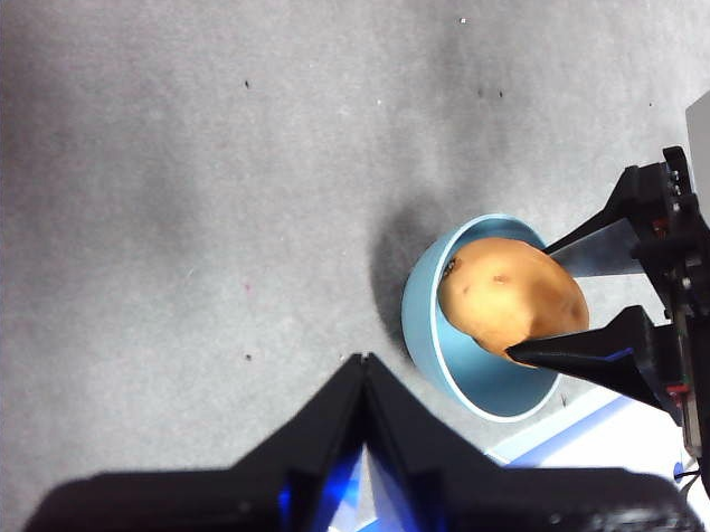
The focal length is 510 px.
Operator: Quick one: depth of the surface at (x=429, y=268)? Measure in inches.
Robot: 11.0in
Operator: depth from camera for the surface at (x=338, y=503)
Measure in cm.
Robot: 9.0cm
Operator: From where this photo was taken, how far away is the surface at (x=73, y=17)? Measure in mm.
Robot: 234mm
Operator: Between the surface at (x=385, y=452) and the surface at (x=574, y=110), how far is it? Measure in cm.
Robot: 44.5cm
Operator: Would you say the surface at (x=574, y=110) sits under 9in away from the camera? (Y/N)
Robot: N
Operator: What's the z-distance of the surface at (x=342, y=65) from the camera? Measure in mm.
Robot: 315mm
